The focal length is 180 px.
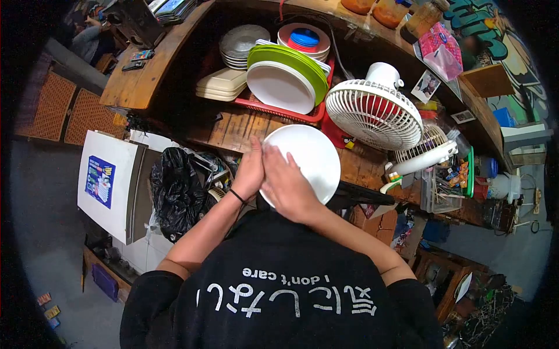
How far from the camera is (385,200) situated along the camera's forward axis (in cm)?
58.9

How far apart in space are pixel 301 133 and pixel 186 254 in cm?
37.9

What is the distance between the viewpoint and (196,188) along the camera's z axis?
64.4 cm

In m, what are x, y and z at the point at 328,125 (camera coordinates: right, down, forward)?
(0.139, -0.172, 0.536)

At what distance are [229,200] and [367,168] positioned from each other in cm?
47.8

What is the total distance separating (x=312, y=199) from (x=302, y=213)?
0.04 m

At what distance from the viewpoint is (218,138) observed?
53.5 cm

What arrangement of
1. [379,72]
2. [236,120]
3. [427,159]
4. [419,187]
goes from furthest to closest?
[419,187] > [236,120] > [427,159] > [379,72]

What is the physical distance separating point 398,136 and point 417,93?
0.750 ft

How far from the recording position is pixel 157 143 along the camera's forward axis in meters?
1.50

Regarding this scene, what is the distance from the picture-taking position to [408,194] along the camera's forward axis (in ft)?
1.99

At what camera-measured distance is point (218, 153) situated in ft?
2.82

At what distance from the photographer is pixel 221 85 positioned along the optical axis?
0.39 metres

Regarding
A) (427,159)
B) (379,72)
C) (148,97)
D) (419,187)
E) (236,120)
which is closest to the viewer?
(148,97)

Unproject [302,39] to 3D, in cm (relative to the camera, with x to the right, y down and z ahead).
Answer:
(5.0, -38.1, 37.3)

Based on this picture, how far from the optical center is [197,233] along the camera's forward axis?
323mm

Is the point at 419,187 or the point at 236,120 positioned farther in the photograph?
the point at 419,187

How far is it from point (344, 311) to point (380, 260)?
189 millimetres

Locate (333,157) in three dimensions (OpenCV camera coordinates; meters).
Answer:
(0.117, -0.053, 0.415)

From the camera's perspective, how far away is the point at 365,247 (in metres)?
0.32

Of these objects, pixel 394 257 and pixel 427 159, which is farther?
pixel 427 159

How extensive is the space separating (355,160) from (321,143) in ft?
0.74

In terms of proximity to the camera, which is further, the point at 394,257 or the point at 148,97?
the point at 394,257
